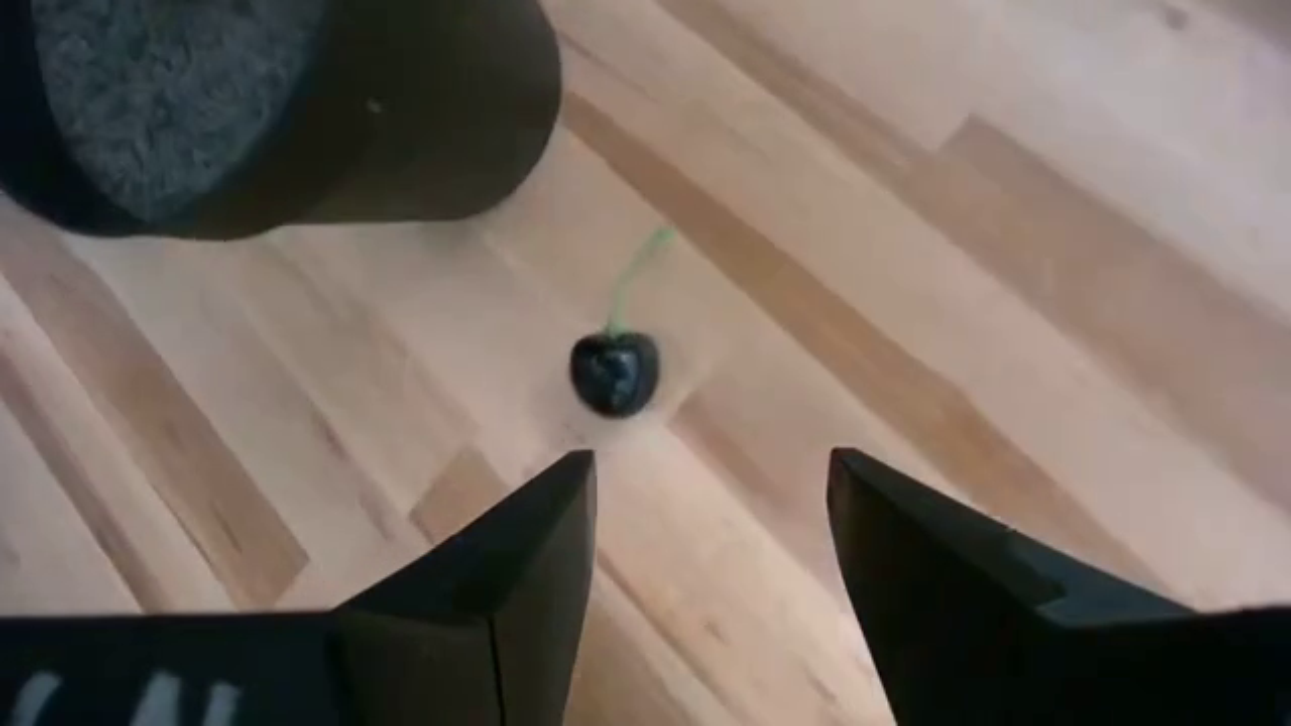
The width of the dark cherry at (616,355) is 2.4 cm.
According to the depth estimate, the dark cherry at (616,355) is 17.5 cm from the camera.
